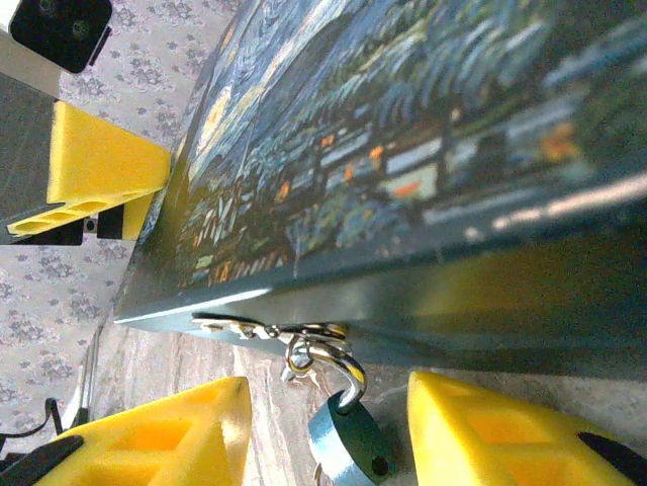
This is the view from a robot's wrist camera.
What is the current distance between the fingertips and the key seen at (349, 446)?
~1.6 centimeters.
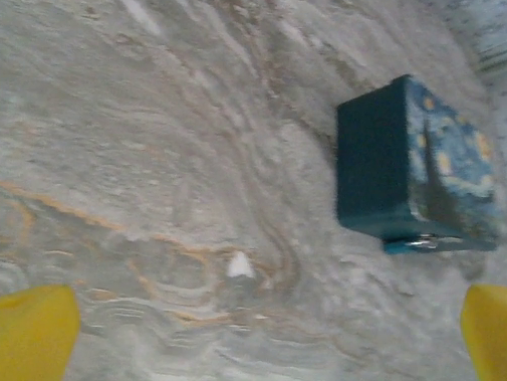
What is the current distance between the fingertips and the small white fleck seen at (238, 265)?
~17.8 centimeters.
